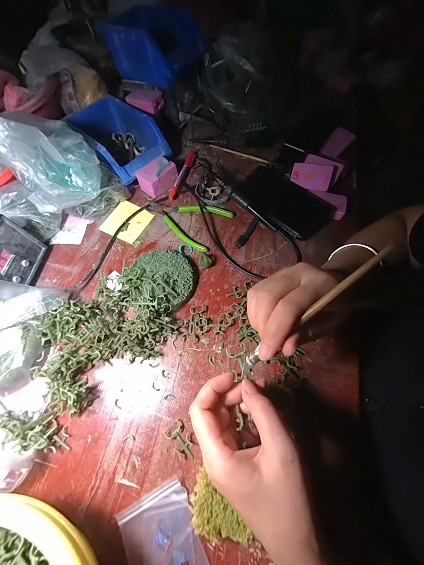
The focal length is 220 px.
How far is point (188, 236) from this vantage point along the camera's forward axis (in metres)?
0.387

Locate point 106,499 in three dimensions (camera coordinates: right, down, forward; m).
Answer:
(-0.115, 0.235, 0.235)

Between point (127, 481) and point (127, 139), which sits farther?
point (127, 139)

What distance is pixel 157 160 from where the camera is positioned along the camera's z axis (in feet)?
1.348

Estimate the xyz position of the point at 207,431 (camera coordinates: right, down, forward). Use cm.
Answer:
(-0.4, 11.8, 17.2)

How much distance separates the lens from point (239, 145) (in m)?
0.482

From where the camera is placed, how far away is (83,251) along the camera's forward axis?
377 millimetres

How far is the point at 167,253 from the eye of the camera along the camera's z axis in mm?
345

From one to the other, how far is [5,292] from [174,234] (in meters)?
0.244

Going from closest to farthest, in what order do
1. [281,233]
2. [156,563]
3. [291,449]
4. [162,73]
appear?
[291,449]
[156,563]
[281,233]
[162,73]

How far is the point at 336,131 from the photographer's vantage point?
17.99 inches

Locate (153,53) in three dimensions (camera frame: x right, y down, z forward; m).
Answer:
(-0.104, -0.407, 0.386)

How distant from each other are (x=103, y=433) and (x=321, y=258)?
1.288 feet

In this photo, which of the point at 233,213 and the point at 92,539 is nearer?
the point at 92,539

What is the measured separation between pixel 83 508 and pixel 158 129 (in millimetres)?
568

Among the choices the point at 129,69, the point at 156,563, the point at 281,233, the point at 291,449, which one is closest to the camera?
the point at 291,449

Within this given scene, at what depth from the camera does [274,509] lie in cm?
14.5

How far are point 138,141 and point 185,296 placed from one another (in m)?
0.392

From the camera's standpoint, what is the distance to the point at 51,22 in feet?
1.647

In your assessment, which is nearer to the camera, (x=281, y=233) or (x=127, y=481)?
(x=127, y=481)

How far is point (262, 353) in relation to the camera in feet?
0.587

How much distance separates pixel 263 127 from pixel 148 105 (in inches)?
10.29

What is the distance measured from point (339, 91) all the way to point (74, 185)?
747 millimetres
